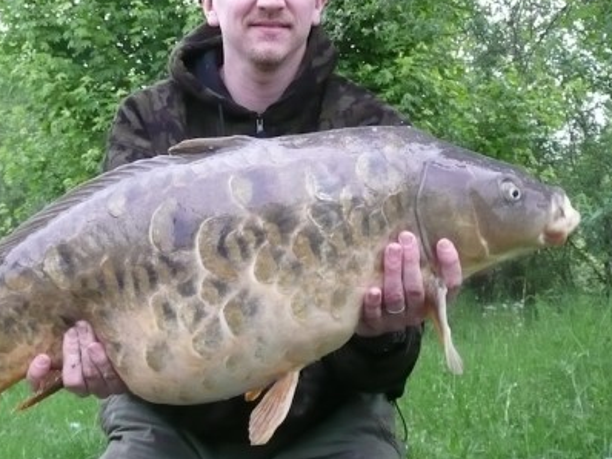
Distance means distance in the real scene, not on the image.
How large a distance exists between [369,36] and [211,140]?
4.86 metres

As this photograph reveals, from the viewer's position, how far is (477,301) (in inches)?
299

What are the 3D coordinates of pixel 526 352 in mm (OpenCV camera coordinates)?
(758, 424, 3771)

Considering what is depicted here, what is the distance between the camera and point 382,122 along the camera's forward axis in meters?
2.09

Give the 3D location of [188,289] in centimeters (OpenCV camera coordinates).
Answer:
(-17, 9, 160)

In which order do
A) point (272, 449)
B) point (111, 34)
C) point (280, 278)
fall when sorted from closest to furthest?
point (280, 278)
point (272, 449)
point (111, 34)

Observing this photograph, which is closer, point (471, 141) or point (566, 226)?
point (566, 226)

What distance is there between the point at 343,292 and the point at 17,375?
1.79 ft

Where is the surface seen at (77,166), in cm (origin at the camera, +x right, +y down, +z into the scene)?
(-157, -43, 747)

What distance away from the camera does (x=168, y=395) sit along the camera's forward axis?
1.67 metres

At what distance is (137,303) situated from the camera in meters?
1.63

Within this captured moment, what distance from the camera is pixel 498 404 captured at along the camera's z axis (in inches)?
125

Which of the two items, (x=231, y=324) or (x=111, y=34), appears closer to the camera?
(x=231, y=324)

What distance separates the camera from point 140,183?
1.65 metres

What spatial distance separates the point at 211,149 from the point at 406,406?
1.91 meters

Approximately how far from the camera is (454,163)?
166 centimetres

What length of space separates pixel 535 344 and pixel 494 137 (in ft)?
12.7

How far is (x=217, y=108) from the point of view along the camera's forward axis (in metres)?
2.10

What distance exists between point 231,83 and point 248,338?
2.25 ft

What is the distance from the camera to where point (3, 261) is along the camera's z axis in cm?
170

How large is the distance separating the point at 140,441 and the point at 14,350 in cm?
39

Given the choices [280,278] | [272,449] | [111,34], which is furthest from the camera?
[111,34]

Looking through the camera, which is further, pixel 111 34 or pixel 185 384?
pixel 111 34
